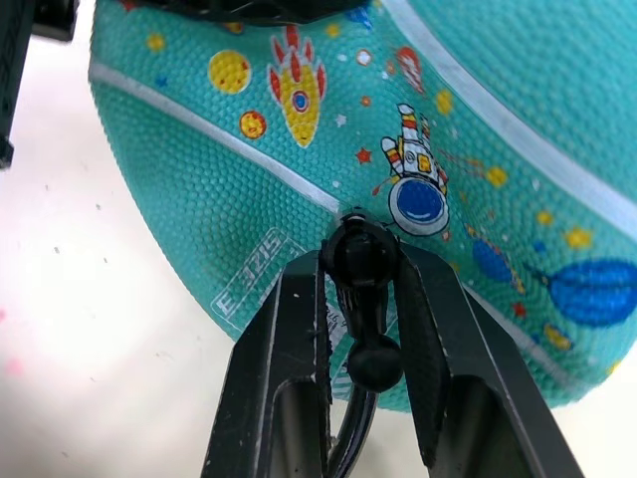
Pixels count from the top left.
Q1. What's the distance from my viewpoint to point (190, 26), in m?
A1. Close to 0.103 meters.

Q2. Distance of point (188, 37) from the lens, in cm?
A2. Roughly 10.3 centimeters from the viewpoint.

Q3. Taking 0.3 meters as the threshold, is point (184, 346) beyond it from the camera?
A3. no

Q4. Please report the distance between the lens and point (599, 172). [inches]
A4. I'd estimate 2.9 inches.

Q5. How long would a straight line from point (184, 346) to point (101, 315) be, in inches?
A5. That's roughly 1.6 inches.

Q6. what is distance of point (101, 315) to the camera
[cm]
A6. That's 17.4 centimeters.

